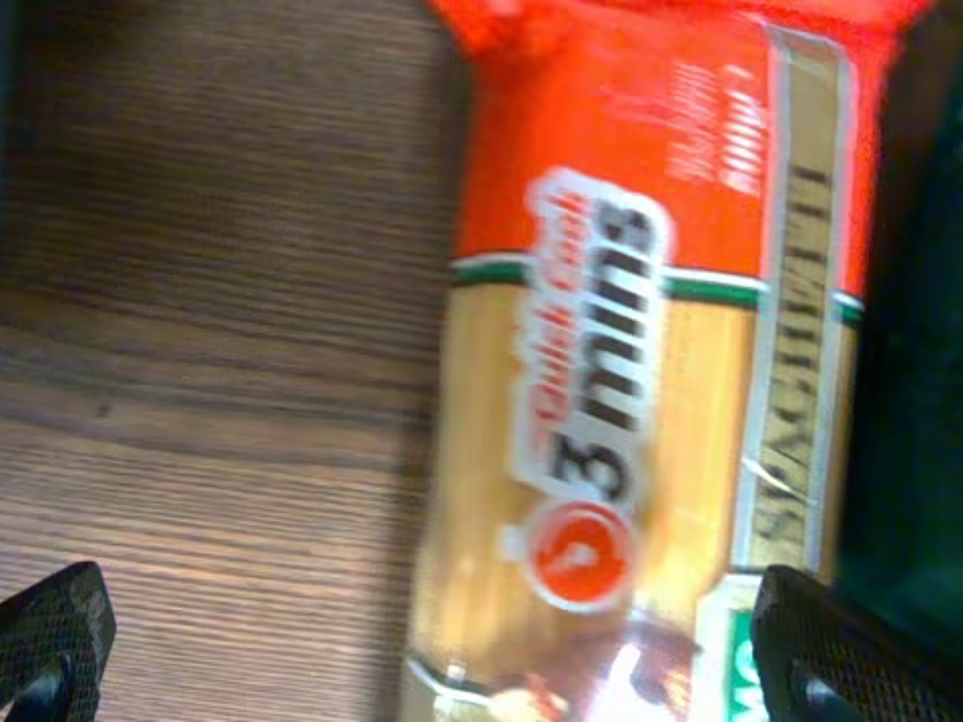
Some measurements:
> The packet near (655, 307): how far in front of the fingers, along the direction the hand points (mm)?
36
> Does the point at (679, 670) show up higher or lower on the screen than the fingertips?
lower
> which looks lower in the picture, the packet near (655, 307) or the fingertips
the fingertips
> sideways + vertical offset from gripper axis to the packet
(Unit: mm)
39 right / 32 up
